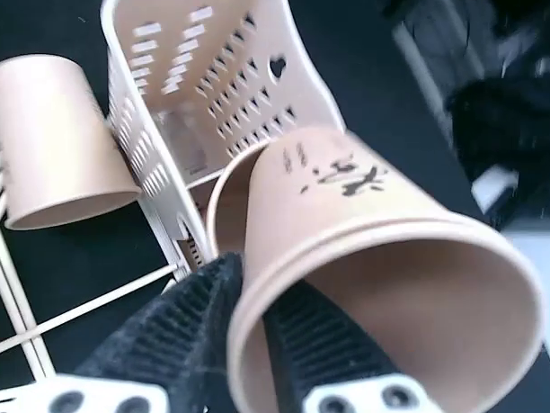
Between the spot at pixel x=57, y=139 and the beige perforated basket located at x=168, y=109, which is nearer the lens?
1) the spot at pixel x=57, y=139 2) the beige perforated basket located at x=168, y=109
1)
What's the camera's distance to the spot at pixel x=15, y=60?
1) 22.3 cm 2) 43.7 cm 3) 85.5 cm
1)
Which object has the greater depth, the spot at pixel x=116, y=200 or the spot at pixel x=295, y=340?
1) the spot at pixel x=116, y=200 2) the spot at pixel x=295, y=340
1)
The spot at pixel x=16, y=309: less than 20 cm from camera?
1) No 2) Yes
1)
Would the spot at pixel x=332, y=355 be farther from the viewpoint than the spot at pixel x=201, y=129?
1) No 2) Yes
1)
